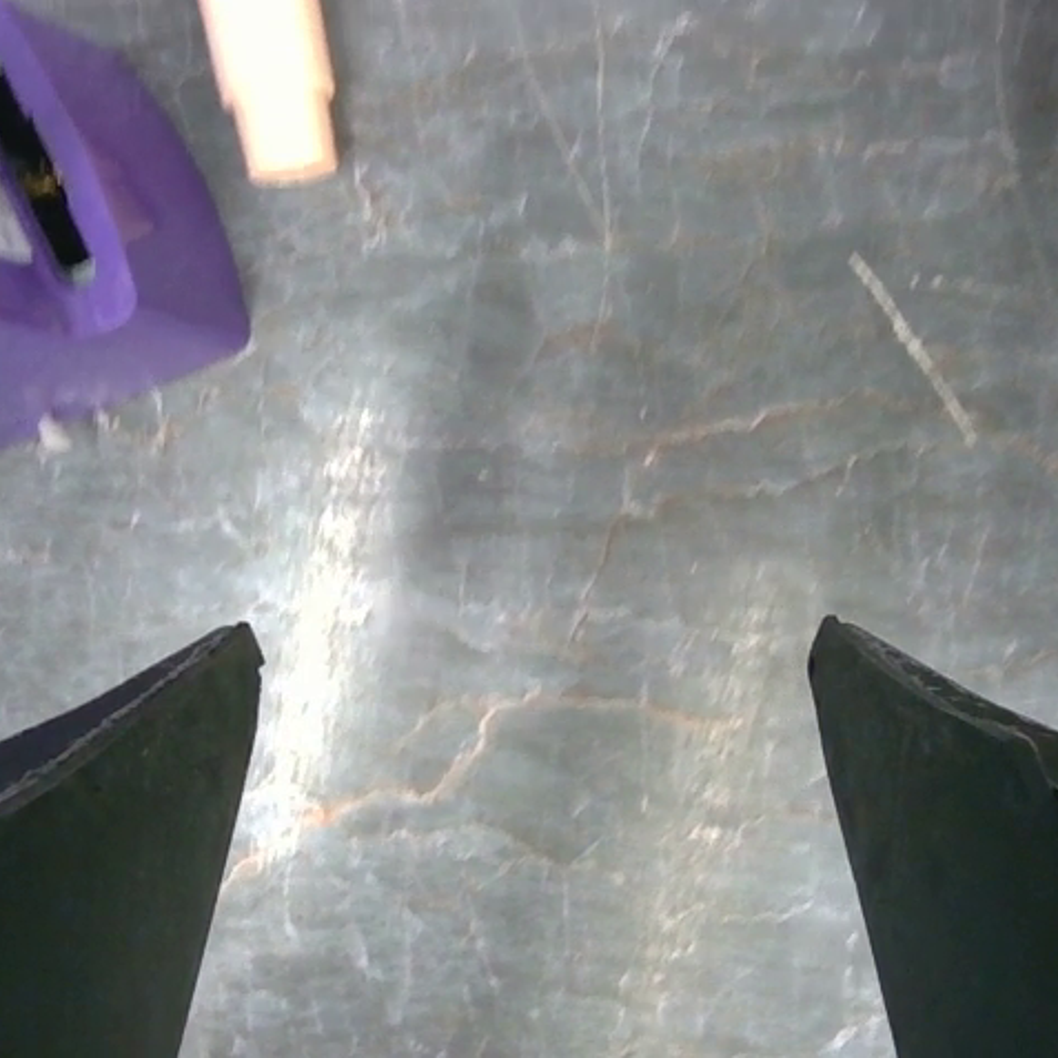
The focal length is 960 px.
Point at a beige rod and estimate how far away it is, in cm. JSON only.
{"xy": [289, 98], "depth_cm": 25.4}
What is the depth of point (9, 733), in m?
0.297
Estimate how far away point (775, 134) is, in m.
0.286
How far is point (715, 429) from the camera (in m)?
0.296
